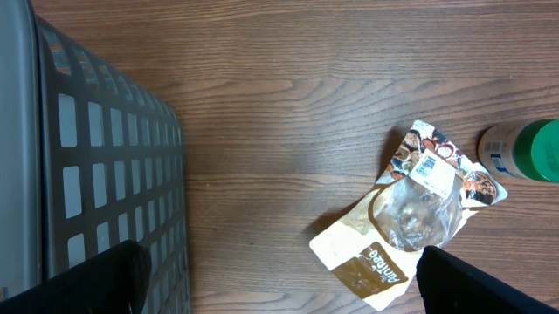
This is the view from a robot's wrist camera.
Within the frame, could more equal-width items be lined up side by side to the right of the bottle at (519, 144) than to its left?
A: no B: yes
A
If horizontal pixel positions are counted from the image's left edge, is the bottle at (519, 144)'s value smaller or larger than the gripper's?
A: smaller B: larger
B
